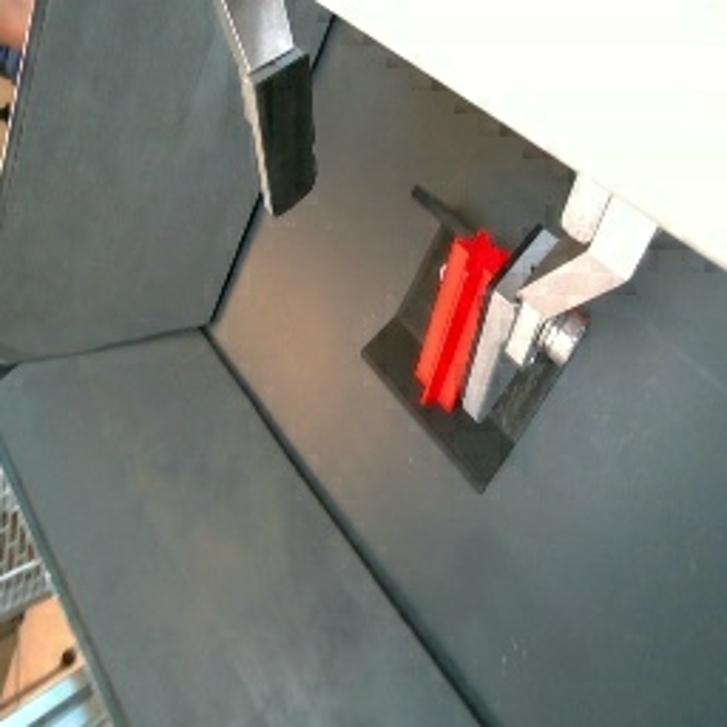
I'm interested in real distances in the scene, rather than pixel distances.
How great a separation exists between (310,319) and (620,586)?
289 mm

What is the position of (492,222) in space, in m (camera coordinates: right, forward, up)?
(0.102, 0.329, 0.078)

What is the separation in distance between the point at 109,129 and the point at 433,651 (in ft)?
1.461

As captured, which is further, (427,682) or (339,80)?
(339,80)

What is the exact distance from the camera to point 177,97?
391 millimetres

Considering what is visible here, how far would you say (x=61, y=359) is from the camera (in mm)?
471

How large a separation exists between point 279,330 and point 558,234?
0.253m

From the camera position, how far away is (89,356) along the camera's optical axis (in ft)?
1.547

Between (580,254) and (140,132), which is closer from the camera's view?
(580,254)

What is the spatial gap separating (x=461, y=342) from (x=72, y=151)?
37.0 cm

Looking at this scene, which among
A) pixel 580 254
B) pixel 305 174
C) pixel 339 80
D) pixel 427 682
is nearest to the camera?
pixel 580 254

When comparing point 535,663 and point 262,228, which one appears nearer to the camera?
point 535,663

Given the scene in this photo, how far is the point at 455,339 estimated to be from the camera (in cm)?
28.8

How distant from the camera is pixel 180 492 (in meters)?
0.410

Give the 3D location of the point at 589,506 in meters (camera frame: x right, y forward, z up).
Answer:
(0.162, 0.305, -0.075)

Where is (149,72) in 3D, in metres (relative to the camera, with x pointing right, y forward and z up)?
(-0.179, 0.381, 0.190)

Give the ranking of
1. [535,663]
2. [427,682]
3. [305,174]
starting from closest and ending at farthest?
[305,174] → [535,663] → [427,682]

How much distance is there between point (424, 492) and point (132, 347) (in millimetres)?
330

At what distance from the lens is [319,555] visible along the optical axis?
0.390 metres

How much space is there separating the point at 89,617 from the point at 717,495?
46.7cm

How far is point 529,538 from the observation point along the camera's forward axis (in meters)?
0.326

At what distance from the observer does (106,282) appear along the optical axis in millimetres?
448

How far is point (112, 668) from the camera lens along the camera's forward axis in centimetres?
35.5
